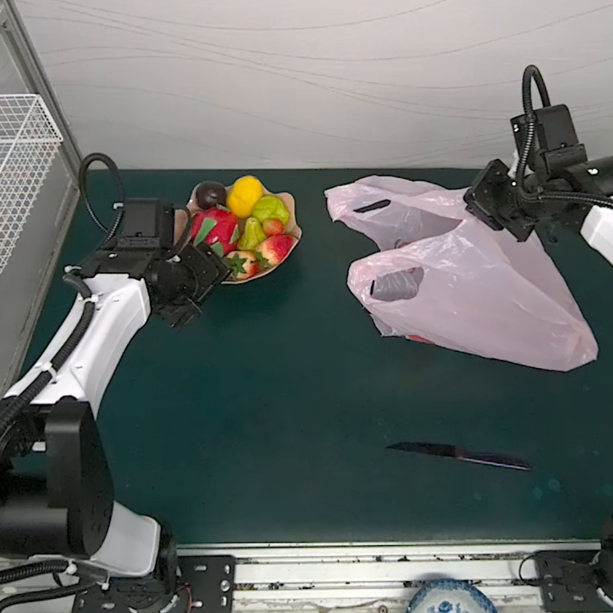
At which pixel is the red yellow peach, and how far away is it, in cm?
(279, 244), 103.0 cm
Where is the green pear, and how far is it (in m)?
(251, 239), 1.044 m
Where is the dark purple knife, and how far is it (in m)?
(468, 455), 0.869 m
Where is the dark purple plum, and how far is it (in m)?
(210, 195), 1.091 m
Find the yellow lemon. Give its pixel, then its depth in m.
(246, 193), 1.096 m
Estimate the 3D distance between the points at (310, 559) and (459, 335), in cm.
38.0
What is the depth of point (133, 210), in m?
0.71
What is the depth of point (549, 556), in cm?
77.1
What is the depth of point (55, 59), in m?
1.06
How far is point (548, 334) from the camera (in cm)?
93.3
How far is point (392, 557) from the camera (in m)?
0.79
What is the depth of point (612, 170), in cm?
60.2
